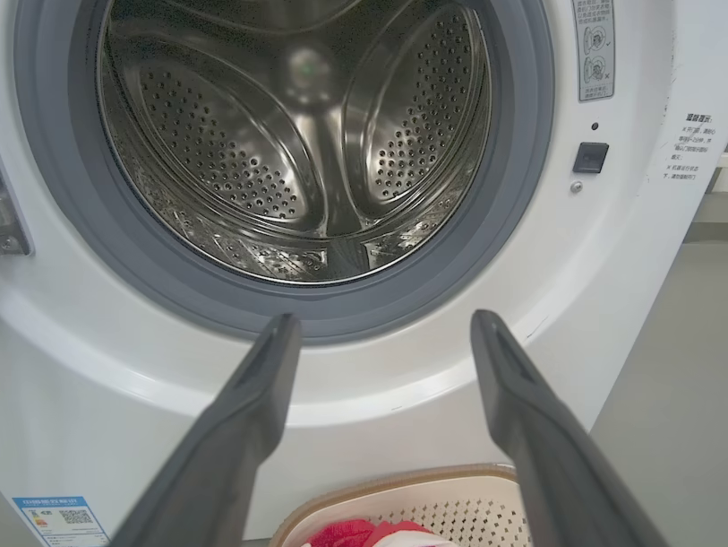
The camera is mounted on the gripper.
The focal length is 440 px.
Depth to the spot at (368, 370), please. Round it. 40 centimetres
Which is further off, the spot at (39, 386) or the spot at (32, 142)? the spot at (39, 386)
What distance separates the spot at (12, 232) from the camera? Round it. 30 centimetres
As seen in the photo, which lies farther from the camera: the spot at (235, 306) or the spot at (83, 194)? the spot at (235, 306)
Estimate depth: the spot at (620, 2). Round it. 25 centimetres
